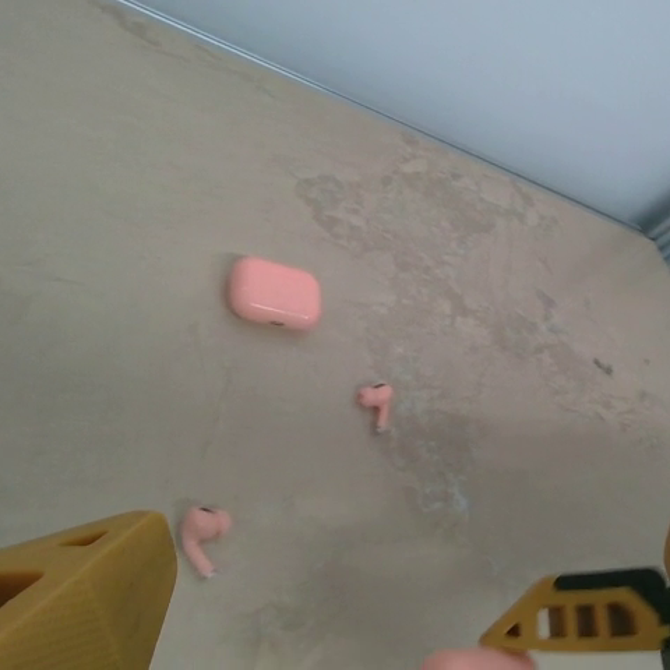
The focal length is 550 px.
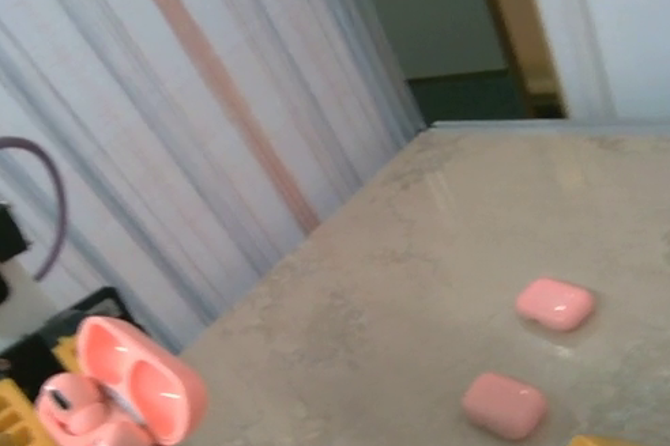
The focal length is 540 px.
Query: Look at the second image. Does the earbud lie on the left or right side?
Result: Left.
